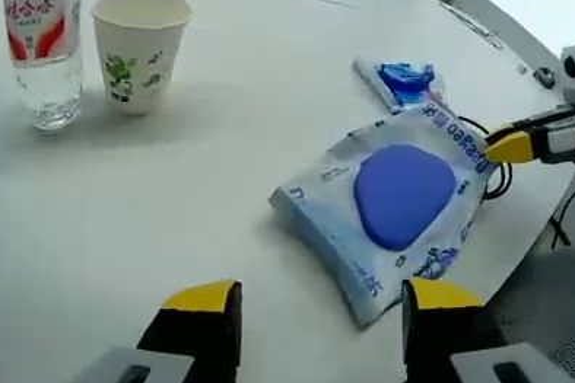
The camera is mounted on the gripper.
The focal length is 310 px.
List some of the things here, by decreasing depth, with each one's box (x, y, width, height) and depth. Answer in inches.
1. small blue tissue pack: [353, 57, 91, 55], 14.9 in
2. small blue tissue pack: [270, 100, 225, 228], 9.0 in

